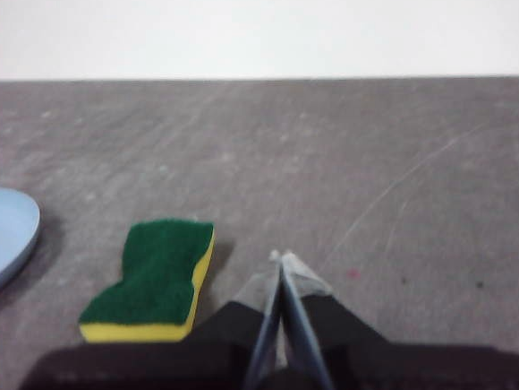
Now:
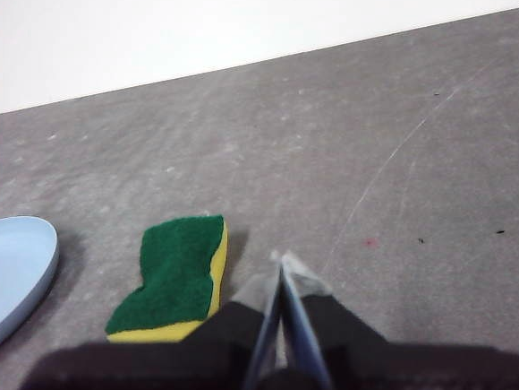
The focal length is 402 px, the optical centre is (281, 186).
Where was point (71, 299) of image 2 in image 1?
[43, 281]
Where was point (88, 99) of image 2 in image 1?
[88, 83]
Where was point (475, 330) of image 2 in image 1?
hidden
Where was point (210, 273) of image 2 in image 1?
[192, 279]
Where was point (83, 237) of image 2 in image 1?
[65, 221]
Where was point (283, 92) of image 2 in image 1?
[285, 113]
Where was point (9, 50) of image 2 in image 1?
[17, 20]
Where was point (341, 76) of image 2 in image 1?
[343, 108]
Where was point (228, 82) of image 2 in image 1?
[232, 94]
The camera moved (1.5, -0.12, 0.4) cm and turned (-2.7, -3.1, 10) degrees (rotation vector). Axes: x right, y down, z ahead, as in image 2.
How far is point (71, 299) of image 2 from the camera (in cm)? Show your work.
Same point in image 1: (43, 281)
Lens distortion: small
With the camera's turn undone = (43, 281) rotated by (2.7, 3.1, -10) degrees = (91, 295)
Parallax in x = 91 - 71 = 20 px
Pixels from centre = 91 - 281 = -190 px
Depth = (focal length · move right - pixels from centre · move ahead) / parallax = (402 · 1.5 - (-190) · 0.4) / 20 = (603 - (-76)) / 20 = 679 / 20 = 34.0 cm
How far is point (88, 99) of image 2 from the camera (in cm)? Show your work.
Same point in image 1: (88, 83)
Lens distortion: small
With the camera's turn undone = (88, 83) rotated by (2.7, 3.1, -10) degrees = (96, 98)
Parallax in x = 96 - 88 = 8 px, too small to triangulate
Depth by eye ≈ 83.9 cm
